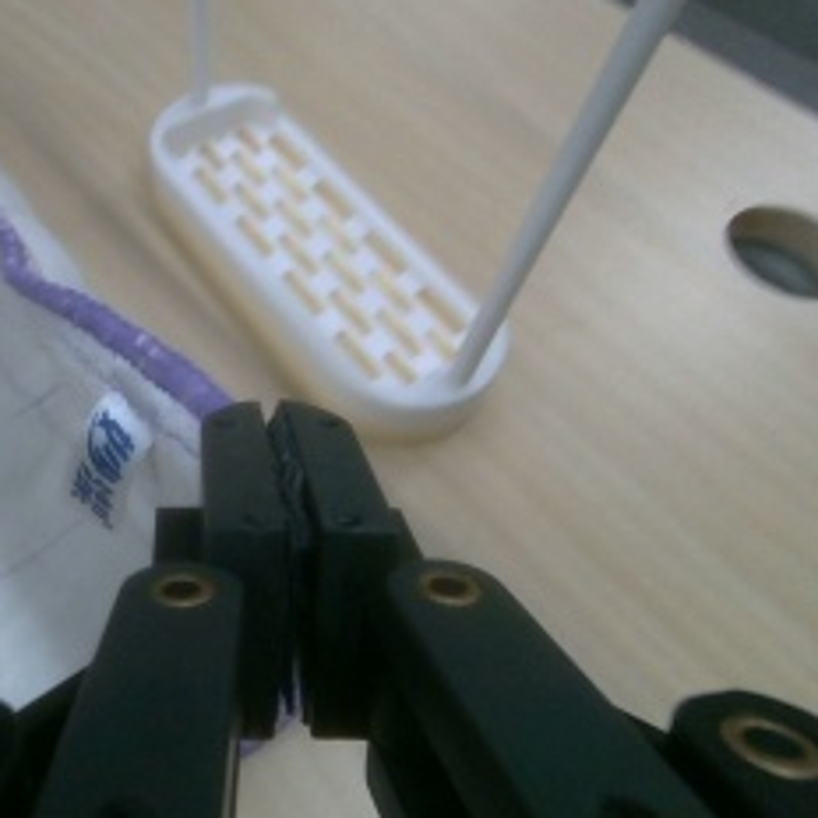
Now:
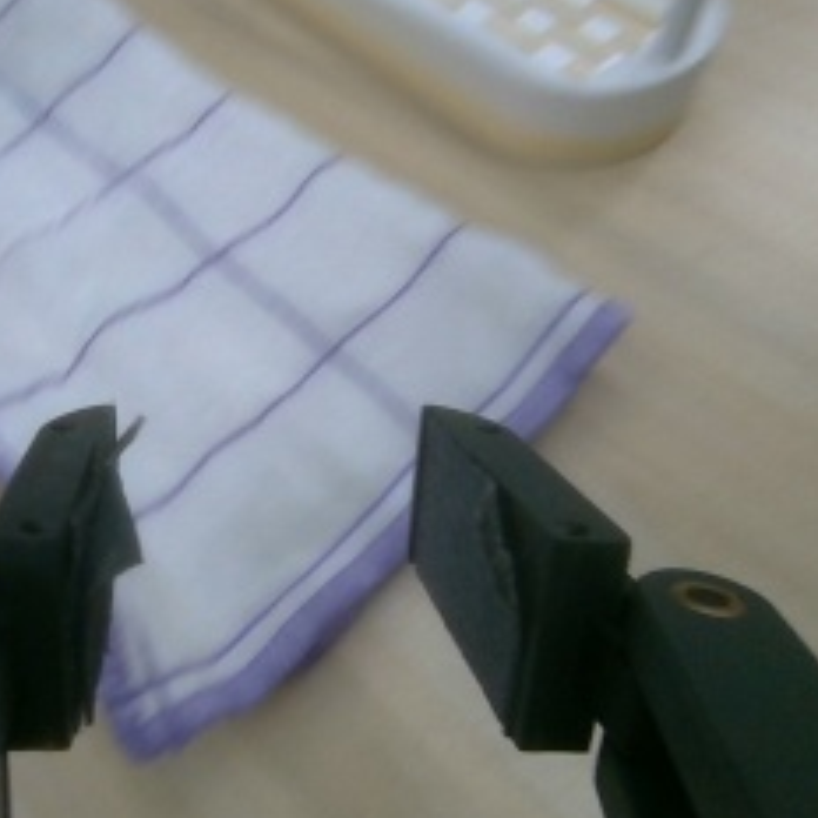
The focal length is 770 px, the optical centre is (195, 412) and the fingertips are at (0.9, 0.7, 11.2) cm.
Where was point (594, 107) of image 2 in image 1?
[399, 414]
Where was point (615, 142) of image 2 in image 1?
[414, 436]
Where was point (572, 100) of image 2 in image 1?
[384, 407]
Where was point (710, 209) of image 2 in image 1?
[476, 499]
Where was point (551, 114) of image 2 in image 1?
[370, 413]
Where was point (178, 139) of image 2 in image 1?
[83, 371]
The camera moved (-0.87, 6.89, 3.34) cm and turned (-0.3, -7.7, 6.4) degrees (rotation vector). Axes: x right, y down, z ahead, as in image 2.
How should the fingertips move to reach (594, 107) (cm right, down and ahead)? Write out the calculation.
Same point in image 1: (399, 414)
Lens distortion: small
With the camera's turn undone = (399, 414) rotated by (0.3, 7.7, -6.4) degrees = (513, 380)
Parallax in y = 380 − 107 = 273 px
Pixels from centre = 380 − 412 = -32 px
Depth = (focal length × move down − pixels from centre × move ahead) / parallax = (770 × 6.89 − (-32) × 3.34) / 273 = (5305.3 − (-106.88)) / 273 = 5412.18 / 273 = 19.8 cm
Right of the camera = (x − centre x) × depth / focal length = (594 − 195) × 19.8 / 770 = 10.3 cm
Down from the camera = (y − centre y) × depth / focal length = (107 − 412) × 19.8 / 770 = -7.8 cm
From the fingertips = (right, down, depth) − fingertips = (10.3, -7.8, 19.8) − (0.9, 0.7, 11.2) = (9.4, -8.5, 8.6) cm
Is that point where the fingertips would close? no
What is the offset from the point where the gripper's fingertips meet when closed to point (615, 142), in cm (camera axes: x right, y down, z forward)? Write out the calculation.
Same point in image 1: (414, 436)
Lens distortion: small
With the camera's turn undone = (414, 436) rotated by (0.3, 7.7, -6.4) degrees = (532, 401)
Parallax in y = 401 − 142 = 259 px
Pixels from centre = 401 − 412 = -11 px
Depth = (focal length × move down − pixels from centre × move ahead) / parallax = (770 × 6.89 − (-11) × 3.34) / 259 = (5305.3 − (-36.74)) / 259 = 5342.04 / 259 = 20.6 cm
Right of the camera = (x − centre x) × depth / focal length = (615 − 195) × 20.6 / 770 = 11.2 cm
Down from the camera = (y − centre y) × depth / focal length = (142 − 412) × 20.6 / 770 = -7.2 cm
From the fingertips = (right, down, depth) − fingertips = (11.2, -7.2, 20.6) − (0.9, 0.7, 11.2) = (10.3, -7.9, 9.4) cm
Is that point where the fingertips would close? no
